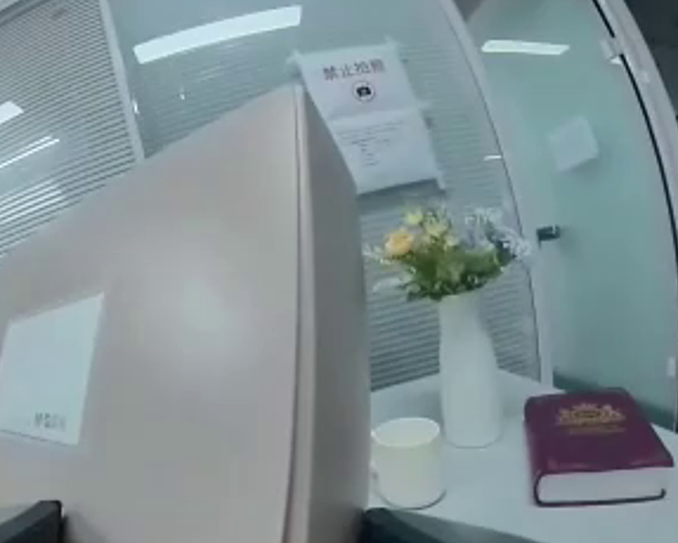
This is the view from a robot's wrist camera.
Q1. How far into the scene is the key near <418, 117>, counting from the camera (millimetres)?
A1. The camera can't see the key from here.

Q2. The flat beige box near <183, 522> is how far from the camera (millimetres)?
A2. 55 millimeters, roughly.

